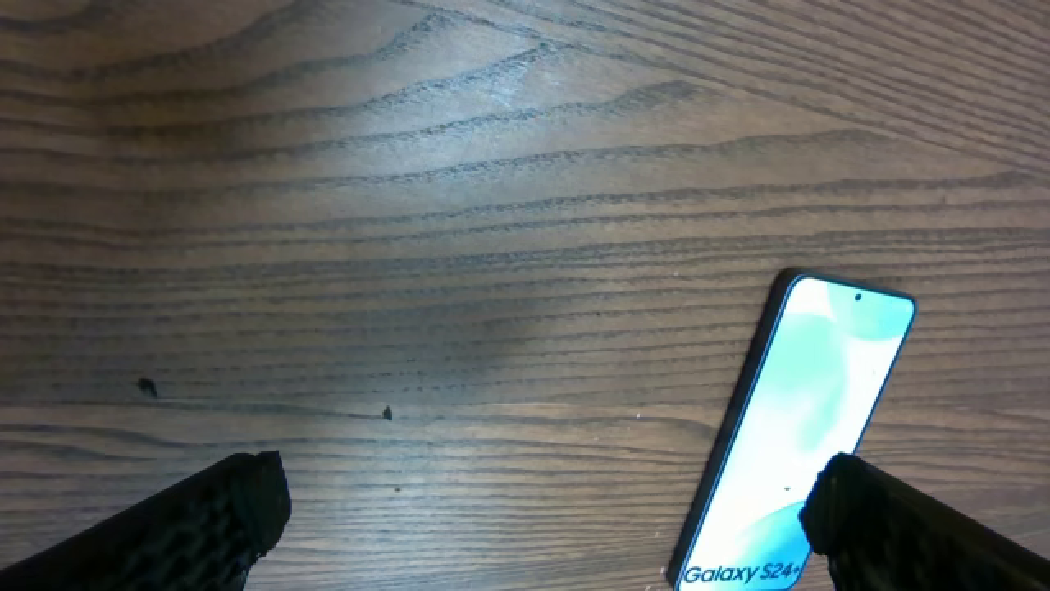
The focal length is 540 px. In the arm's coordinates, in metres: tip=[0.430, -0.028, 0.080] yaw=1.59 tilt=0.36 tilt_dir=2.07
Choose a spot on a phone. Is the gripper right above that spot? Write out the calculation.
Phone: at (837, 322)
Spot straight below the gripper: (440, 326)
Gap right in the picture: about 0.162 m
Gap up in the picture: about -0.012 m
Picture right, in the arm's axes = (cos(yaw), sin(yaw)) = (cos(1.59), sin(1.59)) = (-0.019, 1.000)
Picture up, in the arm's axes = (-sin(yaw), cos(yaw)) = (-1.000, -0.019)
Move = gap right * picture right + gap up * picture up = 0.162 * (-0.019, 1.000) + (-0.012) * (-1.000, -0.019) = (0.009, 0.162) m
Goal = tip + move = (0.430, -0.028) + (0.009, 0.162) = (0.439, 0.134) m
Length of the move = sqrt(0.009^2 + 0.162^2) = 0.162 m
Lined up (within 0.02 m)? 0.162 >= 0.02, so no
